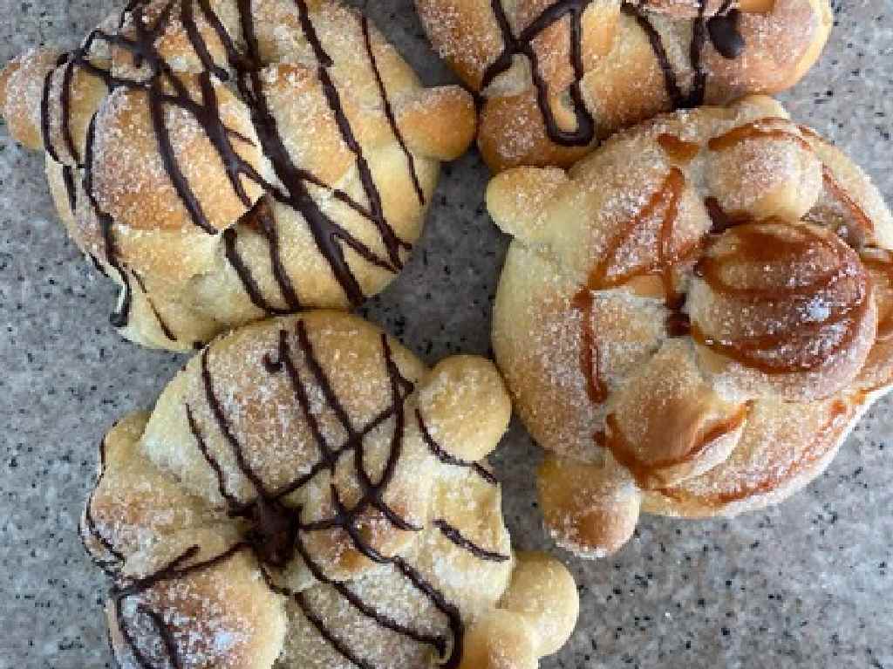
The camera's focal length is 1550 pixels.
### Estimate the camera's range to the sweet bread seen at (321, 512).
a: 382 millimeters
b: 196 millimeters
a: 382 millimeters

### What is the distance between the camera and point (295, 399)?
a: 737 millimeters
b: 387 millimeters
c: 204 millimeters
b: 387 millimeters

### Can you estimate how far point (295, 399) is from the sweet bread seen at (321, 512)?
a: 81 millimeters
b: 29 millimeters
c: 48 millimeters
b: 29 millimeters

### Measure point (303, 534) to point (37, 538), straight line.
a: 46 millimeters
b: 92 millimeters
b: 92 millimeters

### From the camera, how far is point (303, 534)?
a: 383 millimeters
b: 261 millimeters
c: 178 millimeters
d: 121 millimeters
a: 383 millimeters

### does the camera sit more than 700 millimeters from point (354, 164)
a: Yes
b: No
b: No

